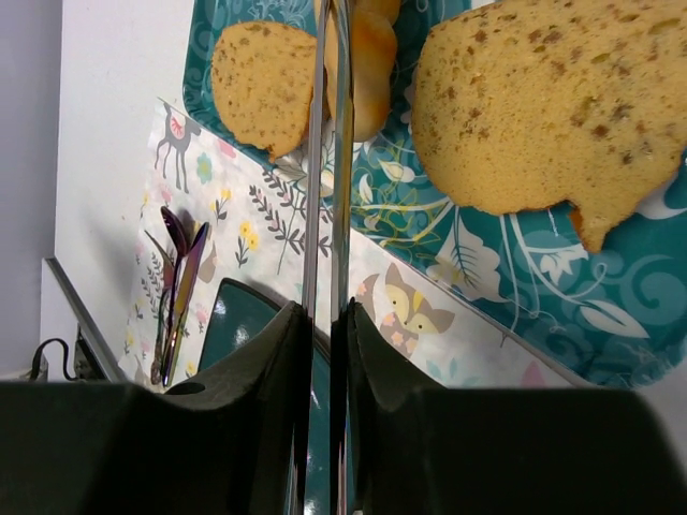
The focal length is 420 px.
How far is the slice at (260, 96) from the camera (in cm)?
25.2
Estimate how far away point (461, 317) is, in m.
0.224
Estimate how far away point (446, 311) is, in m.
0.230
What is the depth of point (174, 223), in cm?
39.3
